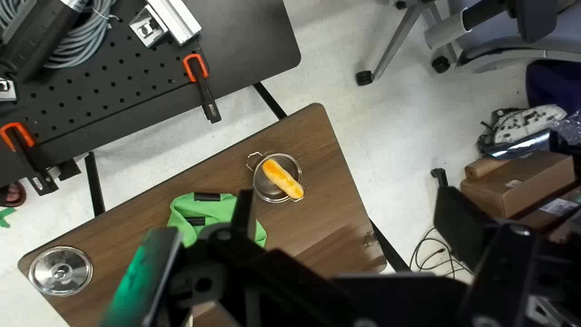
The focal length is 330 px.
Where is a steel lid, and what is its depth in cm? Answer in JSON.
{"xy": [60, 271], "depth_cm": 59.9}
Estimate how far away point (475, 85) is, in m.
1.58
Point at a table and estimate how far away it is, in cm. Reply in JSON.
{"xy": [317, 222], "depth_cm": 72.6}
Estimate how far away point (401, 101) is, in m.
1.50
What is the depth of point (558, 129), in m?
1.50
